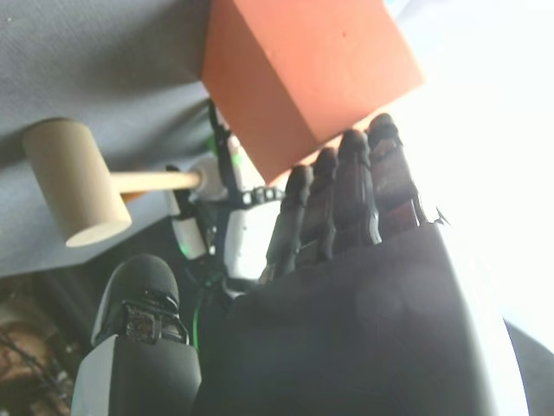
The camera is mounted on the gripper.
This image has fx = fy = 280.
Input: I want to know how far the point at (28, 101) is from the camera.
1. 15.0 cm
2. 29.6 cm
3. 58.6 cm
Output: 1
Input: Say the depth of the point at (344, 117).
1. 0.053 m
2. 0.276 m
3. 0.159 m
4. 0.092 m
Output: 3
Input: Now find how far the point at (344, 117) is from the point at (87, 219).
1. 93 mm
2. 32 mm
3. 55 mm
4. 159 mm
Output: 4
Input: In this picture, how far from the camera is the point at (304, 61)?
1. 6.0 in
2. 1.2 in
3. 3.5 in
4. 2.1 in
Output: 1
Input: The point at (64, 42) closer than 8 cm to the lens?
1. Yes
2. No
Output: 2
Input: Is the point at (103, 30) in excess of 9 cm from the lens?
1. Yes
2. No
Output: 1
